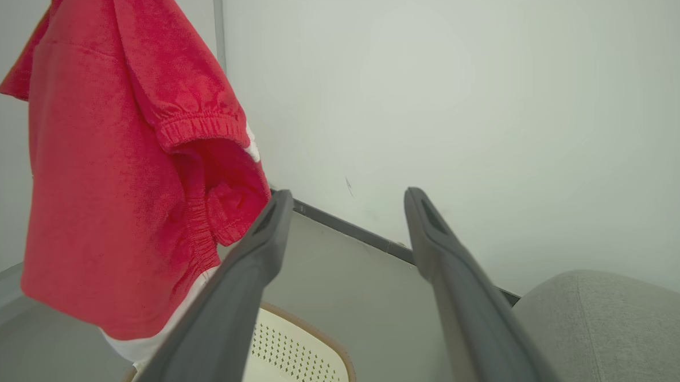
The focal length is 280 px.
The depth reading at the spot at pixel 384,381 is 581 mm.
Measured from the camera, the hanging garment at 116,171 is 163 mm away.
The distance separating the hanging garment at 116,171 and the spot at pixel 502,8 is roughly 663 mm.
